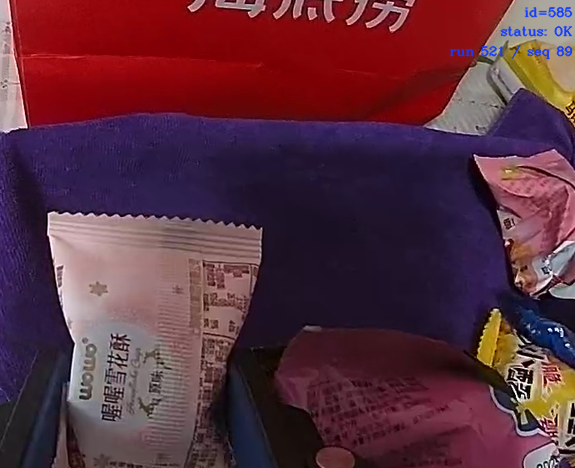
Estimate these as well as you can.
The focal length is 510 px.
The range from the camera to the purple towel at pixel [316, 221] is 228 millimetres.
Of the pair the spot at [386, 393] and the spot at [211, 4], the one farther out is the spot at [211, 4].
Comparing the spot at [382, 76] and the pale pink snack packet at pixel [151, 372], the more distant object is the spot at [382, 76].
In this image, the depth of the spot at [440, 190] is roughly 258 millimetres.
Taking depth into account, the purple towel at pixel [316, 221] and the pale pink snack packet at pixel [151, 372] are 136 millimetres apart.
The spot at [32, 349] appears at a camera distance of 134 millimetres.
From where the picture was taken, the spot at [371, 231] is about 238 millimetres away.
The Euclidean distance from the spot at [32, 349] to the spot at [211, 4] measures 136 millimetres.
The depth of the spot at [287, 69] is 214 millimetres.
